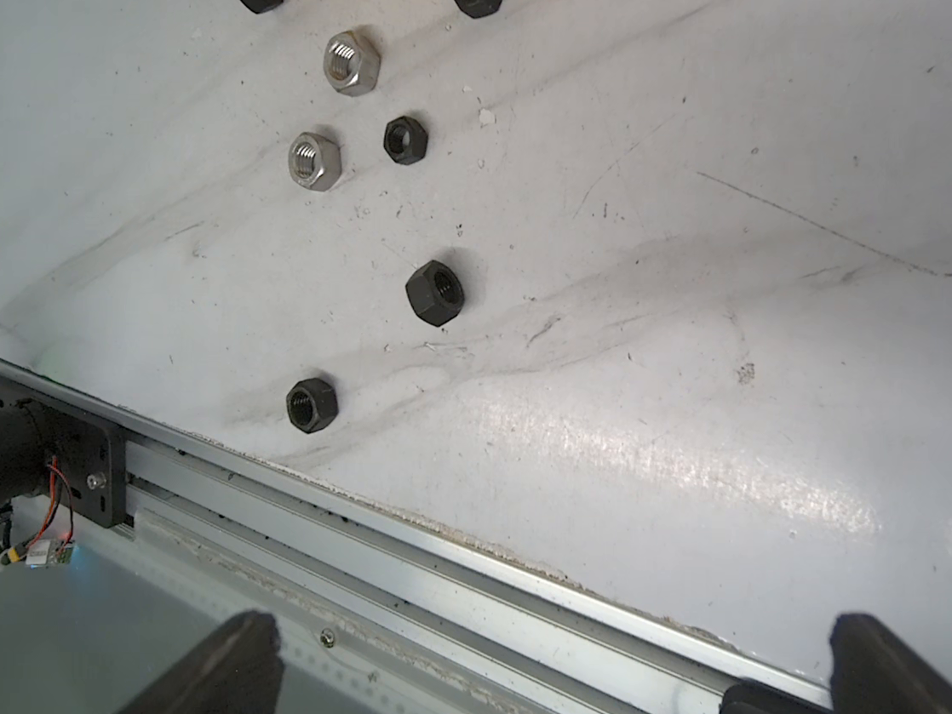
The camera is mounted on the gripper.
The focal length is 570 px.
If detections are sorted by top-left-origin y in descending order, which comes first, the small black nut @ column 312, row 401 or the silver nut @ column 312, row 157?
The small black nut.
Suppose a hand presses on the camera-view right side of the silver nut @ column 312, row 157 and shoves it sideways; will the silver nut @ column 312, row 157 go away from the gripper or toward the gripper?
Away from the gripper.
